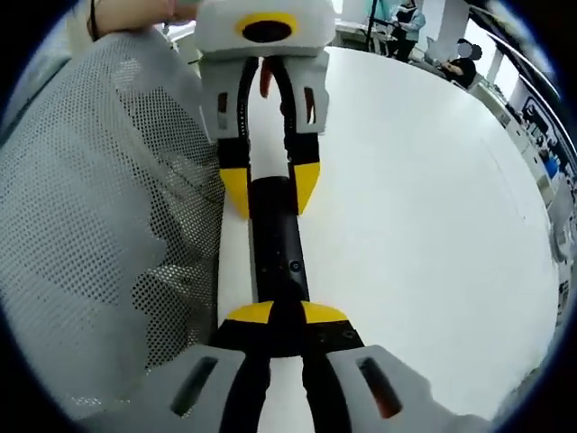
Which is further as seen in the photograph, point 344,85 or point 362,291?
point 344,85

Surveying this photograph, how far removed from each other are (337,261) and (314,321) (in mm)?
78

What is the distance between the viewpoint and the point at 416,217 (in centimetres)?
17.0

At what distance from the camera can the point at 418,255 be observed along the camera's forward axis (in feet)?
0.496

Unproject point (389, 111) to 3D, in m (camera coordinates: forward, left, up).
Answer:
(0.263, -0.182, 0.187)

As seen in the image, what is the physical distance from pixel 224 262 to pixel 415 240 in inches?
7.27

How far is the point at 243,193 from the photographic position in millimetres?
147

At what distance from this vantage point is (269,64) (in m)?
0.108

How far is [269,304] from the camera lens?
105 millimetres

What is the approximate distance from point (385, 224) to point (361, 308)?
8.4 centimetres

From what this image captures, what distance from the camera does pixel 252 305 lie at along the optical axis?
0.335 feet

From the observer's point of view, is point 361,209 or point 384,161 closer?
point 361,209

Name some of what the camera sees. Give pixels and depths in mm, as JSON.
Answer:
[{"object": "remote", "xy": [278, 248], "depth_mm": 146}]

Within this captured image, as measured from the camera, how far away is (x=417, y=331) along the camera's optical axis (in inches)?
4.63

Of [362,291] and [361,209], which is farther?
[361,209]

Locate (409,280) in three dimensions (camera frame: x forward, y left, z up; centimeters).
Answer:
(14.1, -11.3, -5.9)

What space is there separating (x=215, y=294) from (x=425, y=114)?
471mm

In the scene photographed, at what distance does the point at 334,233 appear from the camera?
0.167 m
